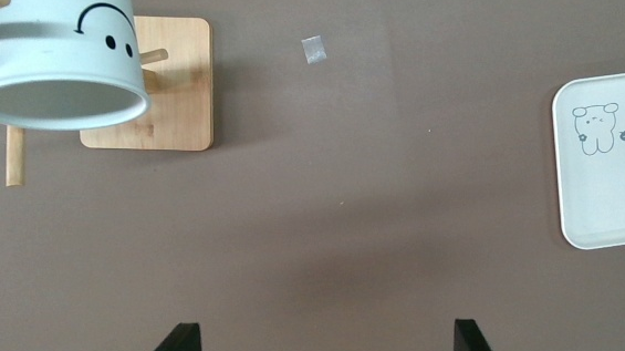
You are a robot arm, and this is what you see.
Tell me the distance from the viewpoint to the cup at pixel (66, 31). A rough figure will do. 247 mm
How much should the end effector move right or left, up or down, and forward or back to get to the wooden stand at pixel (177, 86)? A rough figure will do. left by 209 mm, up by 130 mm and forward by 366 mm
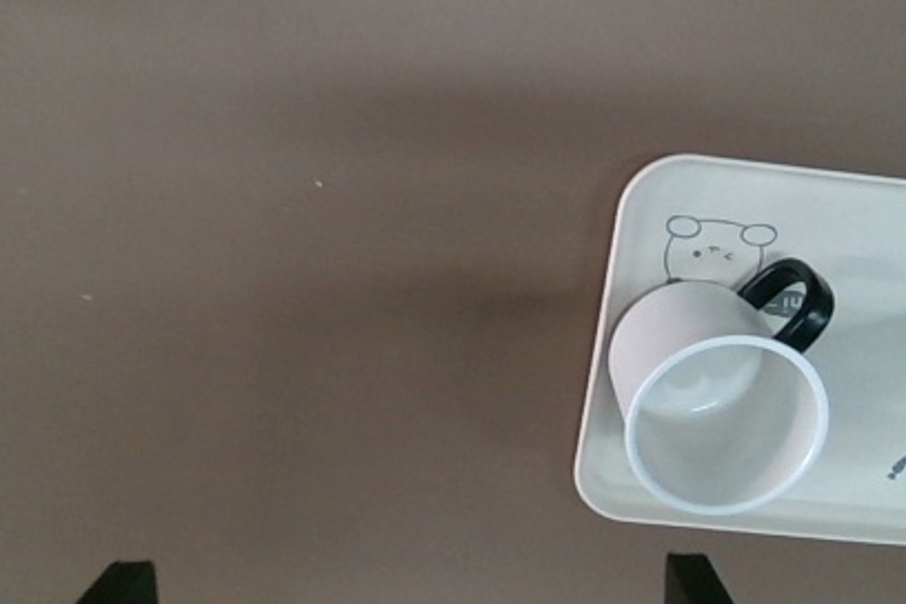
Tell me the distance from the viewpoint to the cup at pixel (725, 405). A rough figure will do. 488 mm
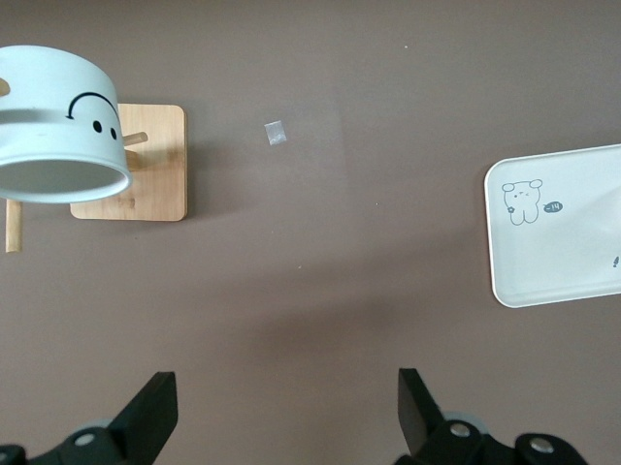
Tell me the distance from the viewpoint to the cup at pixel (58, 116). A rough figure will do. 247 mm
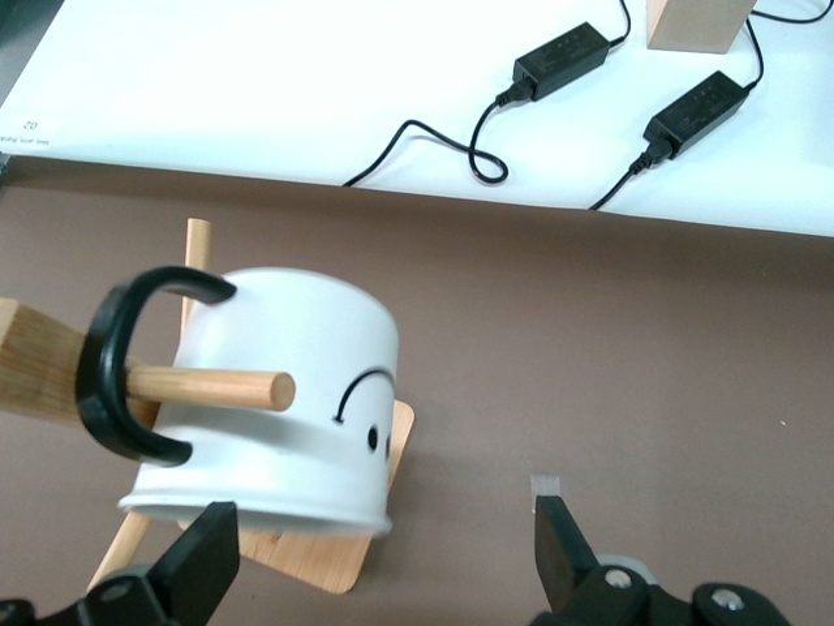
Tell me the distance from the viewpoint to the cup at pixel (295, 450). A rough figure will do. 158 mm
